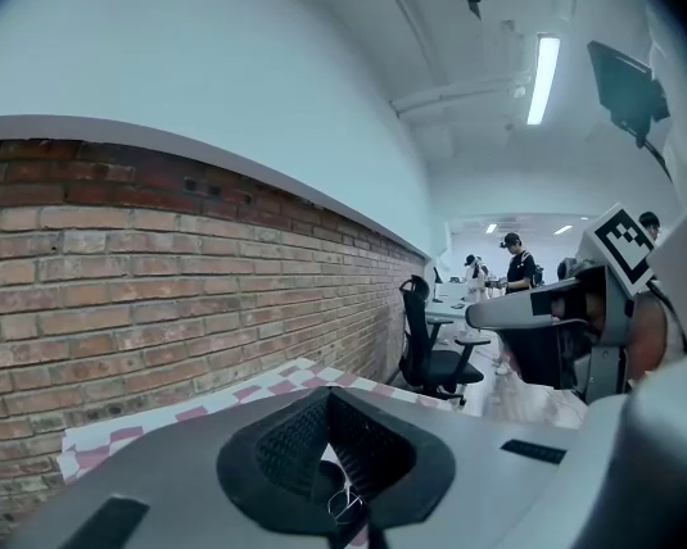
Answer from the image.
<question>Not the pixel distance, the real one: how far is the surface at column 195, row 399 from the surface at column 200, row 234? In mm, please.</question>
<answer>Just about 482 mm.</answer>
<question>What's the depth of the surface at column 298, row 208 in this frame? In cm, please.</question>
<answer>That's 79.0 cm.</answer>
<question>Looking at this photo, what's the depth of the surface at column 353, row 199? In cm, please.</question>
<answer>Estimated at 90.5 cm.</answer>
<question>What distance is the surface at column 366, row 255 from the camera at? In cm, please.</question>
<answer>I'd say 131.5 cm.</answer>
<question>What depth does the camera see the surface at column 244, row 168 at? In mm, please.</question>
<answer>I'd say 493 mm.</answer>
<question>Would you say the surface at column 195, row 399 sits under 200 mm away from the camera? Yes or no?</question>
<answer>No</answer>
